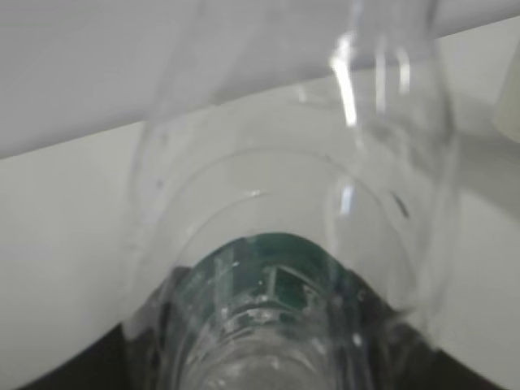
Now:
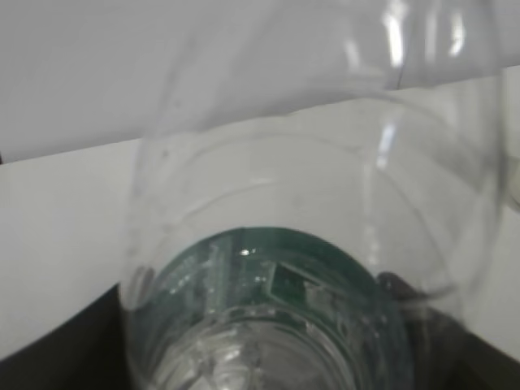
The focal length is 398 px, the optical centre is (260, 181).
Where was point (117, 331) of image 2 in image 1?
on the gripper
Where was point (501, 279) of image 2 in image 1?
[454, 257]
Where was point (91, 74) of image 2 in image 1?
[71, 79]
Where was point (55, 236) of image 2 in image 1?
[53, 241]
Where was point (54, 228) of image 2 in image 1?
[50, 234]
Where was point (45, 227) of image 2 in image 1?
[42, 233]
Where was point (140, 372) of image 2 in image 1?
on the gripper
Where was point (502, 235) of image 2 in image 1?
[459, 214]
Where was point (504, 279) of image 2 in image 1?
[457, 258]
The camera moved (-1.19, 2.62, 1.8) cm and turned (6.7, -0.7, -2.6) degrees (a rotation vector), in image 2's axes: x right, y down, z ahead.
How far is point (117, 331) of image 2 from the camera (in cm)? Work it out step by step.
Same point in image 1: it moves with the camera, so can't triangulate
Depth ≈ 9.0 cm
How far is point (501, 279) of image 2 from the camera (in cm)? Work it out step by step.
Same point in image 1: (454, 257)
Lens distortion: small
With the camera's turn undone = (454, 257) rotated by (-6.7, 0.7, 2.6) degrees = (461, 316)
Shift in x = 461 − 501 = -40 px
Pixels from centre = 461 − 260 = 201 px
Depth = (focal length × move right − pixels from centre × move ahead) / shift = (398 × (-1.19) − 201 × 1.8) / (-40) = (-473.62 − 361.8) / (-40) = -835.42 / (-40) = 20.9 cm
